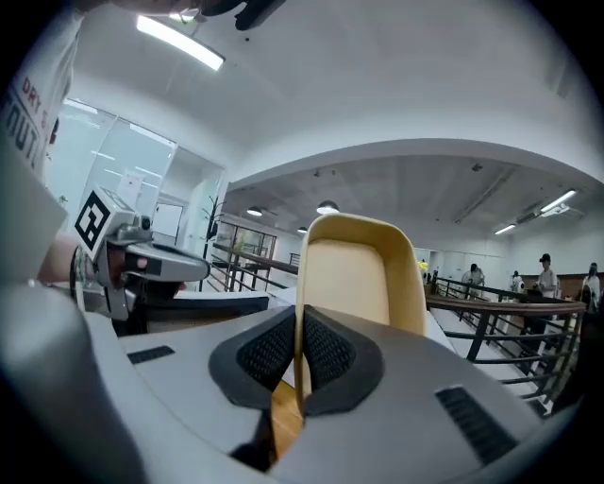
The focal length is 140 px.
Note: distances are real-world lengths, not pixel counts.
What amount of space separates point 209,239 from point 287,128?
1.970 m

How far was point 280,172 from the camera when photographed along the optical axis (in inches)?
68.21

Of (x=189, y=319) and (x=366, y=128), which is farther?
(x=366, y=128)

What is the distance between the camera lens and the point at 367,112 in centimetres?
102.7

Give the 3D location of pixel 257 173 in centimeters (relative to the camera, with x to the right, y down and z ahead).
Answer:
(-64.9, -92.2, 184.4)

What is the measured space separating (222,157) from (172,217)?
233.5 centimetres

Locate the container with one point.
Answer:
(357, 275)

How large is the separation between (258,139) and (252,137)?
1.045ft

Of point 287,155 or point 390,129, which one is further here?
point 287,155

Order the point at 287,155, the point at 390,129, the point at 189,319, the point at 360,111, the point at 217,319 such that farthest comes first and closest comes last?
the point at 287,155 > the point at 360,111 > the point at 390,129 > the point at 217,319 > the point at 189,319

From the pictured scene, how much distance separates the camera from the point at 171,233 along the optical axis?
9.534 ft

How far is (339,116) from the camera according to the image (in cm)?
121.2

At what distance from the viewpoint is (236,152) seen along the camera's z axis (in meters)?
2.204

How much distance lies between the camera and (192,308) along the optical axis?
0.229m

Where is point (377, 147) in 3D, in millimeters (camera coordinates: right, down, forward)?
(625, -765, 996)

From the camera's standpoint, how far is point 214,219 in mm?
1990

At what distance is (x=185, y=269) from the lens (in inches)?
5.34

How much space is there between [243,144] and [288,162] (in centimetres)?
153.4
